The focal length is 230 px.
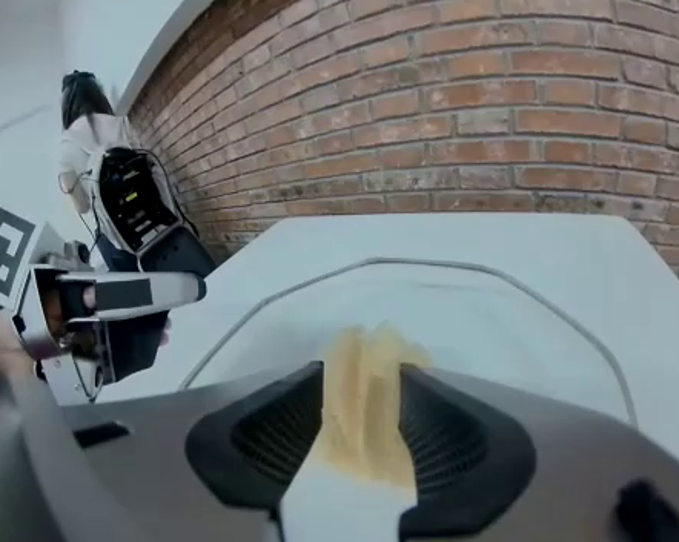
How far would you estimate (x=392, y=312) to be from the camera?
279 millimetres

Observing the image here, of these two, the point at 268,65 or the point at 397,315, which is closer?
the point at 397,315

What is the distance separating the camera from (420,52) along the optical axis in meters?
0.341

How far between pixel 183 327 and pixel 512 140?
28.52 inches

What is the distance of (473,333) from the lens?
0.720 feet

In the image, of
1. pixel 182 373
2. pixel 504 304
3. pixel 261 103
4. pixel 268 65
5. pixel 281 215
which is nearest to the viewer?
pixel 504 304

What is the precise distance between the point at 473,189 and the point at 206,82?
948mm

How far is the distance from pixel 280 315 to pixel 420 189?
0.437 m

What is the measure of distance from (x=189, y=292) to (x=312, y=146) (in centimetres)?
57.2

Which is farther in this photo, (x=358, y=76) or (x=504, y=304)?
(x=358, y=76)

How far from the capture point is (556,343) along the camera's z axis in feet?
0.568

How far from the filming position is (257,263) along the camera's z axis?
47.4 centimetres

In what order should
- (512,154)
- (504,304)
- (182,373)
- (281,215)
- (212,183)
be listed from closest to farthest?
(504,304) → (182,373) → (512,154) → (281,215) → (212,183)

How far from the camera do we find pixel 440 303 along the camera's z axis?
10.52 inches

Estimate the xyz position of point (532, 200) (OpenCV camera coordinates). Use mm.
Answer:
(437, -155, 411)

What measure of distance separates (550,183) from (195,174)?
132.4 cm

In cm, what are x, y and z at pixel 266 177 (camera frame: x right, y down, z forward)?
(-25.9, -32.3, 75.7)

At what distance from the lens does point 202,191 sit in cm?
101.3

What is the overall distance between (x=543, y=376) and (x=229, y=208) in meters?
1.125

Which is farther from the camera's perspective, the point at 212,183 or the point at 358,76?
the point at 212,183

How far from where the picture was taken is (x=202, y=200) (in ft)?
3.475

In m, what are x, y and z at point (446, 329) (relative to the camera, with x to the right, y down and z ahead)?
(0.115, 0.065, 0.235)

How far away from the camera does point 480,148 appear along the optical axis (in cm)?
40.6
